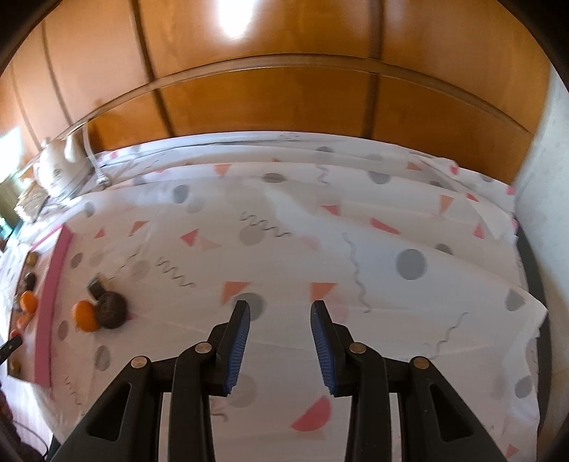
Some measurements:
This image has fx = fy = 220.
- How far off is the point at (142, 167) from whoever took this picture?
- 36.4 cm
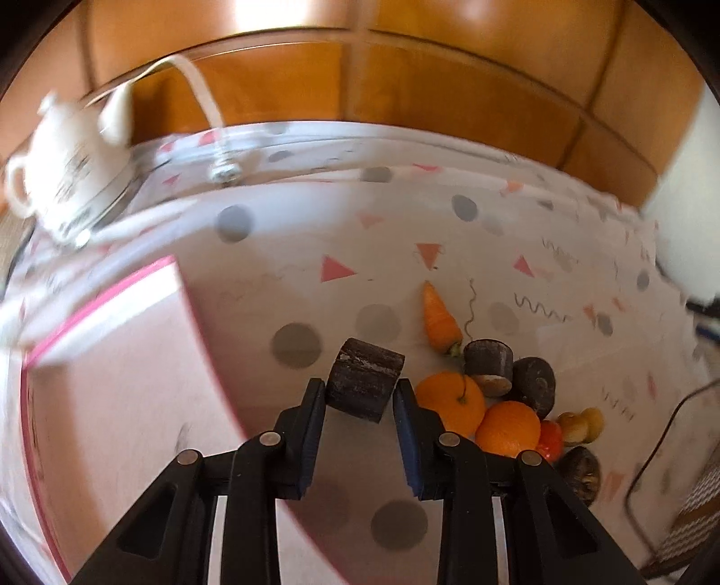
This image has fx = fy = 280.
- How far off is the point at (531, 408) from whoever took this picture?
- 12.9 cm
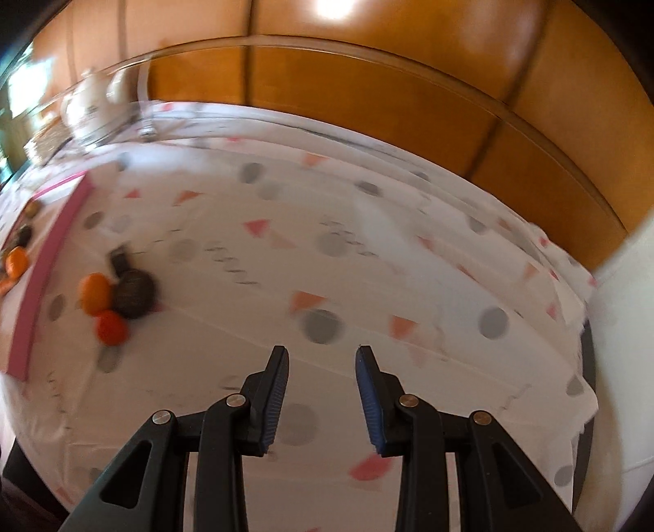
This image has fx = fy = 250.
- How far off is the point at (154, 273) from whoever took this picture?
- 19.8 cm
